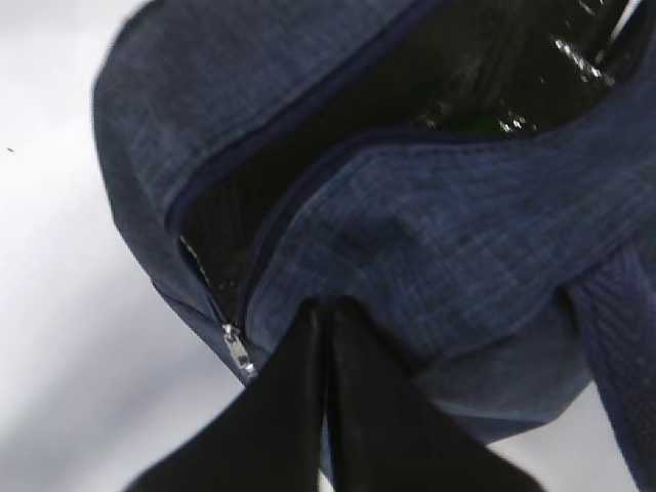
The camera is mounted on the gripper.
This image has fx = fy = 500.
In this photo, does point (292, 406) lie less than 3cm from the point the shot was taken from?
no
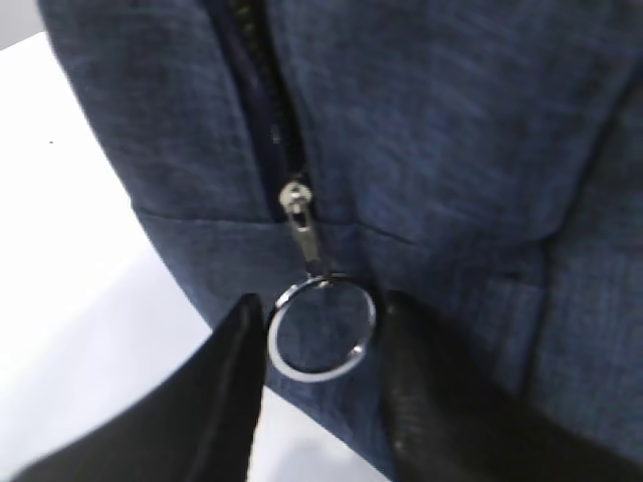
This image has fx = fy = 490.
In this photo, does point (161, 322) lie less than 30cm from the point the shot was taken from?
yes
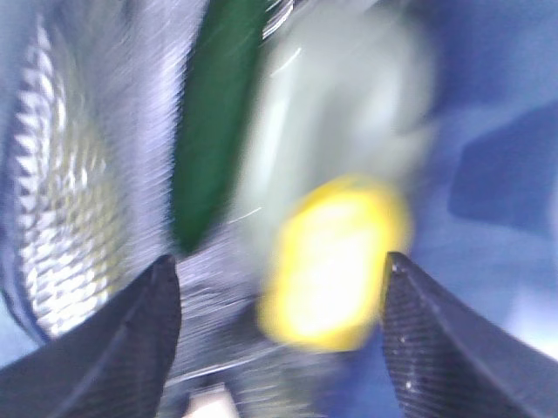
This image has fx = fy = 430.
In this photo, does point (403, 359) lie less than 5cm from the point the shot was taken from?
no
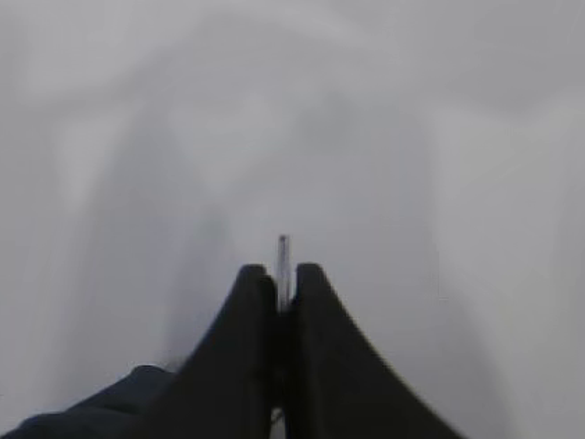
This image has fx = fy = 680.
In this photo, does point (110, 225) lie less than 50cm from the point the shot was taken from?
yes
